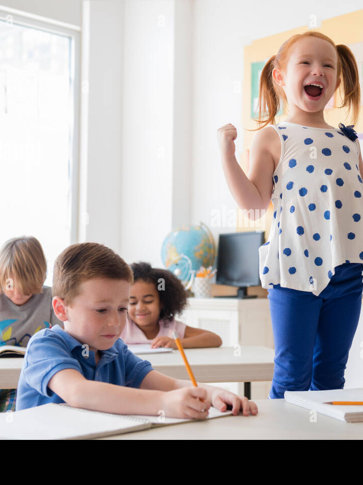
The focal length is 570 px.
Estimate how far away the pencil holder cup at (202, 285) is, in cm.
400.8
